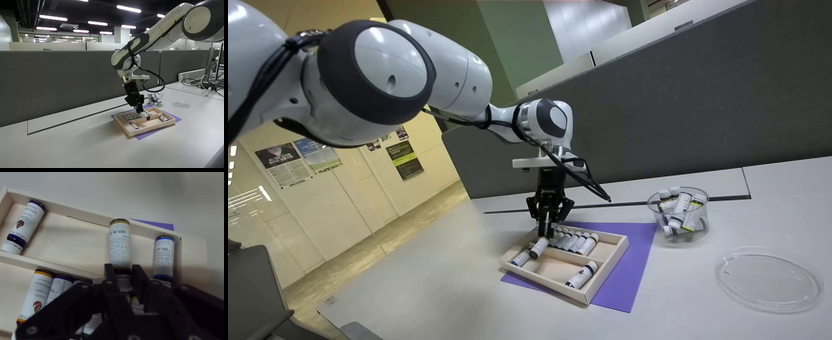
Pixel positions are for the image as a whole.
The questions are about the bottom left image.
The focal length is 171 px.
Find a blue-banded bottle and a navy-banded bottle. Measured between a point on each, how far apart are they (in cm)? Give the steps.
Blue-banded bottle: pixel (163, 257), depth ≈ 22.5 cm
Navy-banded bottle: pixel (27, 222), depth ≈ 21.4 cm
Difference across the image ≈ 18.1 cm
Depth difference = 22.5 − 21.4 = 1.1 cm
Straight-line distance = √(difference across the image² + depth difference²) = √(18.1² + 1.1²) = 18.1 cm
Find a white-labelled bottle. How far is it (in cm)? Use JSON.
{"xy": [120, 244], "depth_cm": 18.1}
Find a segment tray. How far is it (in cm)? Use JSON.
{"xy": [82, 213], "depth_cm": 23.9}
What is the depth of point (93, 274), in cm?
20.4
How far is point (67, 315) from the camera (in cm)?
9.6
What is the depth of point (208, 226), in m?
0.286
